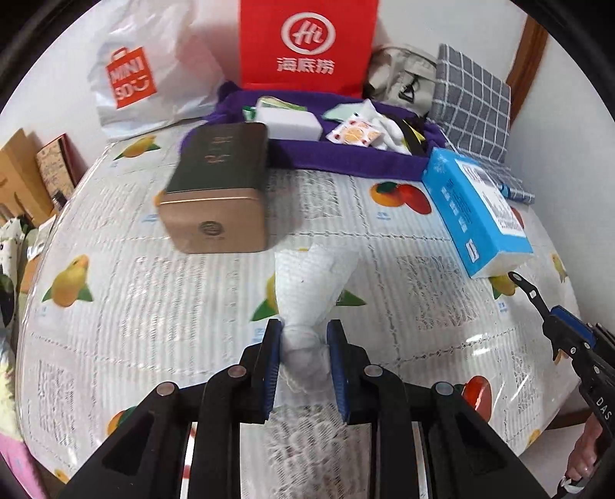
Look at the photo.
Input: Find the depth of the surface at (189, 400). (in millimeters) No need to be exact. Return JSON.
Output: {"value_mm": 66}
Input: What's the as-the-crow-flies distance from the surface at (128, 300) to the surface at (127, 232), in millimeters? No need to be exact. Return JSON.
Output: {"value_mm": 81}
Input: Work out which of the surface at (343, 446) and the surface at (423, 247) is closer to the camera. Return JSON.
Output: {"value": "surface at (343, 446)"}
